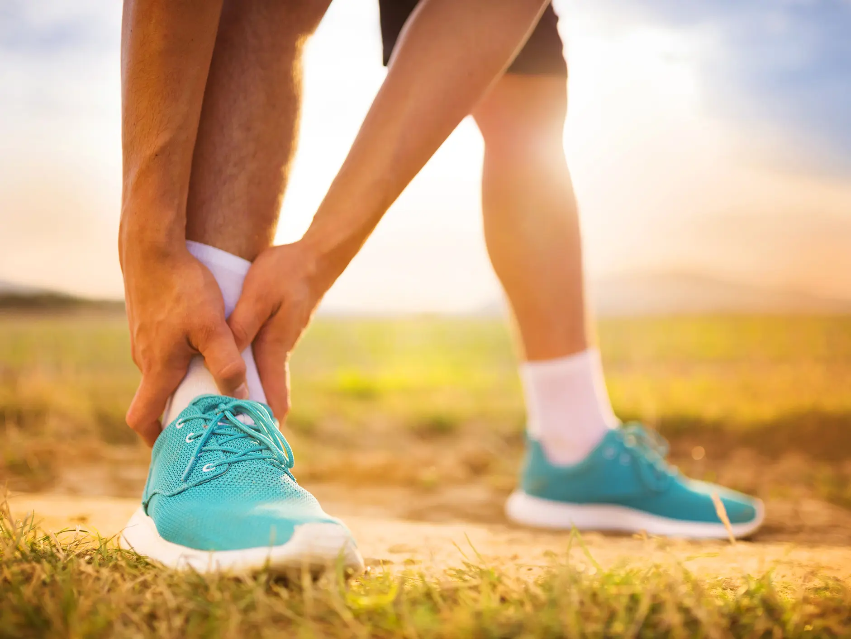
Q: which is nearer, the white ankle sock at <230, 293> or the shoe outsole at <618, 518>
A: The white ankle sock
Q: To pick up the teal running shoe at <628, 493>, how wide is it across?
A: 123 mm
Q: The teal running shoe at <628, 493> — depth?
A: 944 mm
Q: How long is the teal running shoe at <628, 493> in reality?
A: 277 mm
Q: Along its longest axis, how long is the shoe outsole at <618, 518>?
A: 284 mm
